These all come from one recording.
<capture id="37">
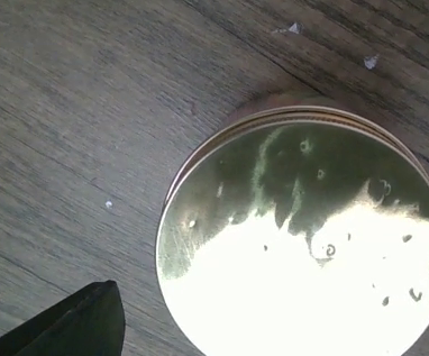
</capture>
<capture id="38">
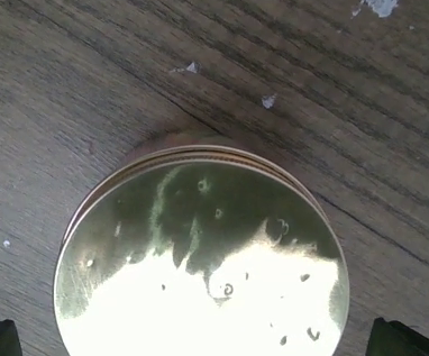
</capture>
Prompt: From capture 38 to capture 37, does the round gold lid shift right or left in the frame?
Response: Right.

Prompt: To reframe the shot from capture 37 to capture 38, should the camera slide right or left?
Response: Right.

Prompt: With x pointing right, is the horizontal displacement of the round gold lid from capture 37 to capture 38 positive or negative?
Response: Negative.

